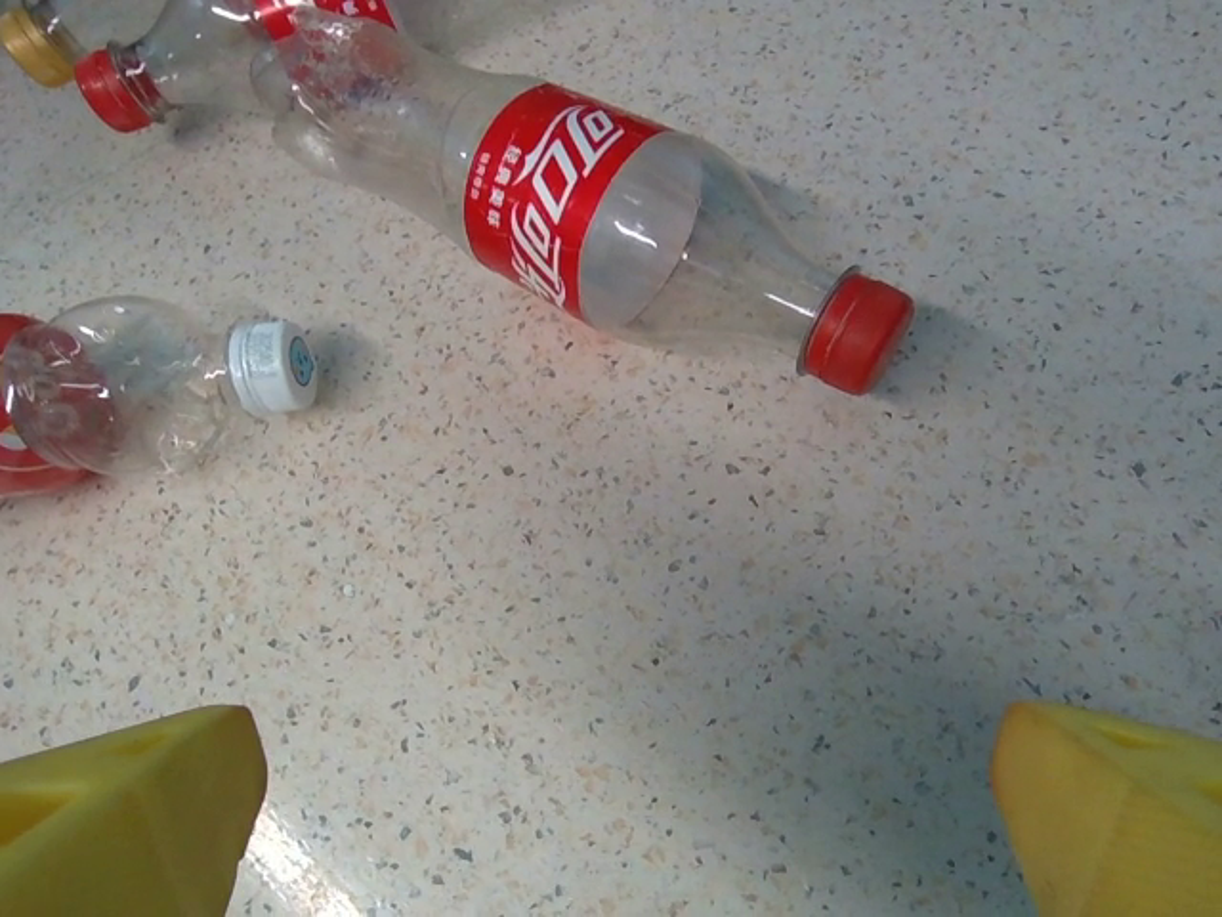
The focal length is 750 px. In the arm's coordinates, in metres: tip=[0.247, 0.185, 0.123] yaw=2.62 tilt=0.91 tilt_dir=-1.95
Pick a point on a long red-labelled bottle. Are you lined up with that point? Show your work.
Long red-labelled bottle: at (621, 218)
Where the gripper would land if it went straight down: (700, 781)
Error right in the picture ≈ -0.008 m
Error up in the picture ≈ 0.137 m
Picture right, in the arm's axes = (cos(yaw), sin(yaw)) = (cos(2.62), sin(2.62)) = (-0.867, 0.498)
Picture up, in the arm's axes = (-sin(yaw), cos(yaw)) = (-0.498, -0.867)
Move = error right × picture right + error up × picture up = -0.008 × (-0.867, 0.498) + 0.137 × (-0.498, -0.867) = (-0.061, -0.123) m
Goal = tip + move = (0.247, 0.185) + (-0.061, -0.123) = (0.186, 0.062) m
Length of the move = √((-0.061)² + (-0.123)²) = 0.137 m
Lined up (within 0.02 m)? 0.137 ≥ 0.02, so no
